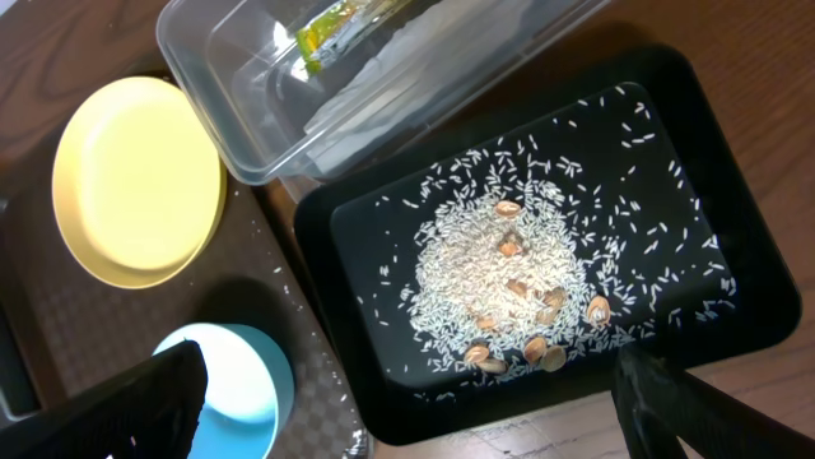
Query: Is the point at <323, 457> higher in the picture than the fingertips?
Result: No.
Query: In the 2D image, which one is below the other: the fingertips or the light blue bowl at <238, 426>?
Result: The light blue bowl at <238, 426>.
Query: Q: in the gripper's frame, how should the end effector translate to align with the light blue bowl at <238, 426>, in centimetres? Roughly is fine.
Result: Left 14 centimetres, down 23 centimetres.
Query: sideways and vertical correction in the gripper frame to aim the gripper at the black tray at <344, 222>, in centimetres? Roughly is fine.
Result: Left 5 centimetres, down 6 centimetres.
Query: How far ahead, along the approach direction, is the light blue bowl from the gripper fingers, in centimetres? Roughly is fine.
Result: 18 centimetres.
